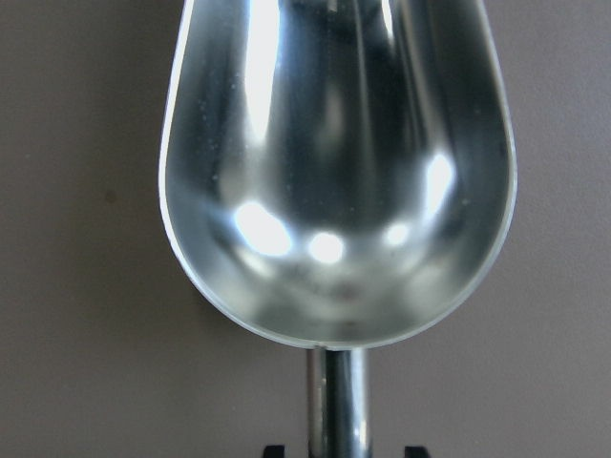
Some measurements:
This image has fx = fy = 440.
Input: How much further away from here is the point at (523, 208) than the point at (203, 111)?
Output: 35mm more distance.
Input: Along the viewing direction, how far away is the point at (237, 356)?
Output: 171mm, roughly.
Input: camera to the point at (277, 409) distance pls
Output: 174mm or so.
Input: Quick one: depth of the point at (491, 22)?
Output: The point at (491, 22) sits about 151mm away.
Input: Along the viewing direction, how far away is the point at (422, 260)?
Output: 127mm or so.
Input: If I drew a straight line from the point at (422, 260) to the point at (237, 356), how long would it be?
Output: It's about 85mm.
Input: the camera and the point at (51, 276) less than 300mm apart? Reply YES or NO.
Output: YES
